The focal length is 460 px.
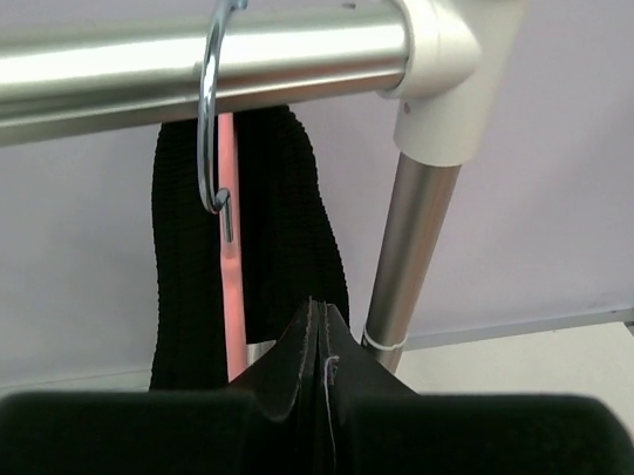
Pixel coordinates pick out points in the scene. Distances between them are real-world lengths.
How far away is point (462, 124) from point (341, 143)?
0.262 metres

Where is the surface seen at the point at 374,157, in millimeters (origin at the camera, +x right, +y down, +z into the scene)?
(50, -69, 400)

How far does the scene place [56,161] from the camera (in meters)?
0.347

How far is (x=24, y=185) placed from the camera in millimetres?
356

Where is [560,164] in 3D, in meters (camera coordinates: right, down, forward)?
(0.242, -0.072, 0.449)

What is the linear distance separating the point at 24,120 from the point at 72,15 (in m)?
0.246

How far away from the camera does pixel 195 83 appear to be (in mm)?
92

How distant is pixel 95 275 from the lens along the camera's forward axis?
43.8cm

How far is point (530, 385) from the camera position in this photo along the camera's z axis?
0.584 m

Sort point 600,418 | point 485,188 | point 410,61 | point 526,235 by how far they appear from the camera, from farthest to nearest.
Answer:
point 526,235, point 485,188, point 410,61, point 600,418

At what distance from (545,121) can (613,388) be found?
40.5 centimetres

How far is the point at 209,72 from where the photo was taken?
0.299 feet

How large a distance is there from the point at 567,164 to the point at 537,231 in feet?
0.306

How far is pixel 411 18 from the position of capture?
10.3 centimetres

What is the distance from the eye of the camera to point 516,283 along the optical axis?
584 millimetres

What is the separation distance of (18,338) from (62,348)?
0.045 meters

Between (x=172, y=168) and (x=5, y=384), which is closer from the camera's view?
(x=172, y=168)

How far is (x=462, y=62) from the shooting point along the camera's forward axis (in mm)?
110

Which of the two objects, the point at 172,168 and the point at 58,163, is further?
the point at 58,163

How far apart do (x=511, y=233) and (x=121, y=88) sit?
0.496 m

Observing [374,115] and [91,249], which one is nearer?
[374,115]

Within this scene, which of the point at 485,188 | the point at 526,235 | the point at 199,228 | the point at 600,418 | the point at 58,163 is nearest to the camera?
the point at 600,418

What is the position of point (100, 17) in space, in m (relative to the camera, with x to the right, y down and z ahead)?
(-0.131, -0.134, 0.284)
